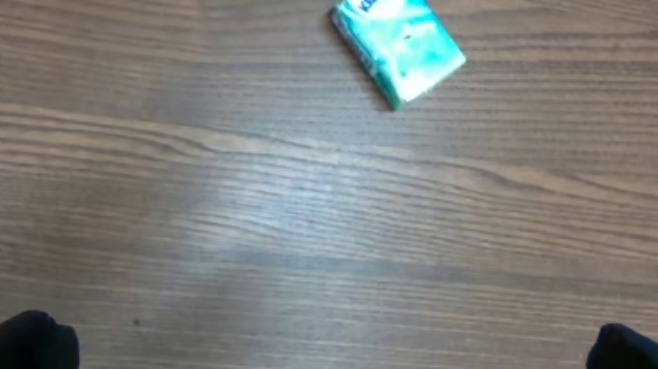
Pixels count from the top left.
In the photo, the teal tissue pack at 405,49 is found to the right of the gripper.
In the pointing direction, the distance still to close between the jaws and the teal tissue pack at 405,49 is 26.0 cm.
